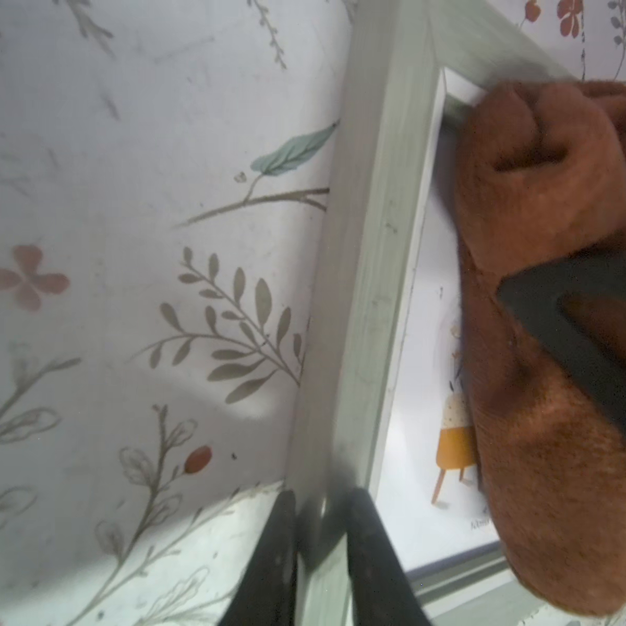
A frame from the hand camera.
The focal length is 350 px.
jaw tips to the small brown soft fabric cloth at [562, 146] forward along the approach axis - 1.3 inches.
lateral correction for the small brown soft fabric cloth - Right.
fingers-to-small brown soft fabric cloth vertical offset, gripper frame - Up by 3.3 inches.
